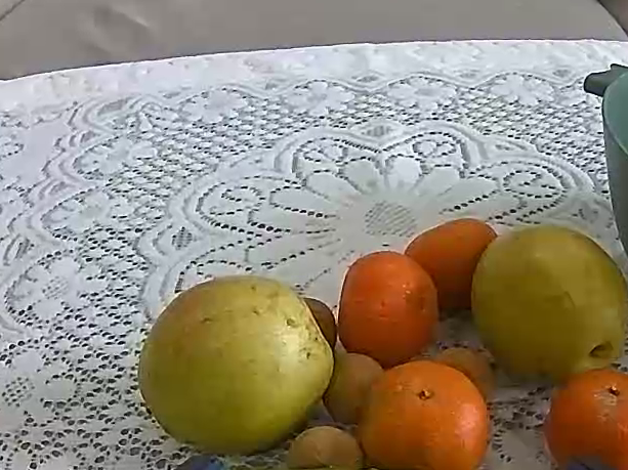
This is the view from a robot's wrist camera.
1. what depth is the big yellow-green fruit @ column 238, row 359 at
~25.3 cm
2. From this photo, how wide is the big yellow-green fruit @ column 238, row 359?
~6.7 cm
